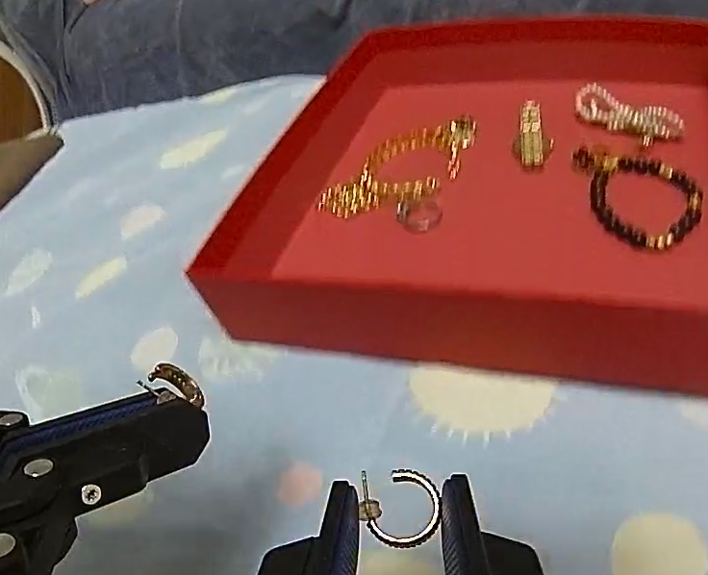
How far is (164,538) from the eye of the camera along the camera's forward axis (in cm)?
22.2

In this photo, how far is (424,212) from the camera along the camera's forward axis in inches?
12.30

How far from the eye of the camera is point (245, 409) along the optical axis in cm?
25.8

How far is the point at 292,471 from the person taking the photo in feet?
0.750

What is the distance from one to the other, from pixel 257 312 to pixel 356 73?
20.6 centimetres

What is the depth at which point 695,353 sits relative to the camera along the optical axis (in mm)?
176

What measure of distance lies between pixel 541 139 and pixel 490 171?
3.6cm

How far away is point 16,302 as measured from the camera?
0.384m

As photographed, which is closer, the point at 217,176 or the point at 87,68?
the point at 217,176

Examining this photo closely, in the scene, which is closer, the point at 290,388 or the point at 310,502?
the point at 310,502

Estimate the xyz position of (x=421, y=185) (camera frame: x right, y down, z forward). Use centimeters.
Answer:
(3.7, -5.7, 32.1)

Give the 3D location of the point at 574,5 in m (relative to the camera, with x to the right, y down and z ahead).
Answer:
(0.284, -0.383, 0.687)

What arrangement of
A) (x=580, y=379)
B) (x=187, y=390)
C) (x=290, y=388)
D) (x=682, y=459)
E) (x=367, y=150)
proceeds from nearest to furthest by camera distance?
(x=187, y=390)
(x=682, y=459)
(x=580, y=379)
(x=290, y=388)
(x=367, y=150)

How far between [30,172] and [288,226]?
37.8 centimetres

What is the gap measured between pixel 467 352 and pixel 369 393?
4.6cm

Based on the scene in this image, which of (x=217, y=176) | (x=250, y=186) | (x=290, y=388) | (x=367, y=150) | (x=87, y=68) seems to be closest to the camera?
(x=290, y=388)

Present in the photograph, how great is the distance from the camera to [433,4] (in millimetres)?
777

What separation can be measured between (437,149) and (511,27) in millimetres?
99

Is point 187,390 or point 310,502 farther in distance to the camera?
point 310,502

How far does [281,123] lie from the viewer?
0.429 m

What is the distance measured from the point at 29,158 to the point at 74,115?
30.09 inches

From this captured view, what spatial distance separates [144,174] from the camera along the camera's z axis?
44.6 centimetres

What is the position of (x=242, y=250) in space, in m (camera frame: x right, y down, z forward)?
(-0.055, -0.019, 0.291)
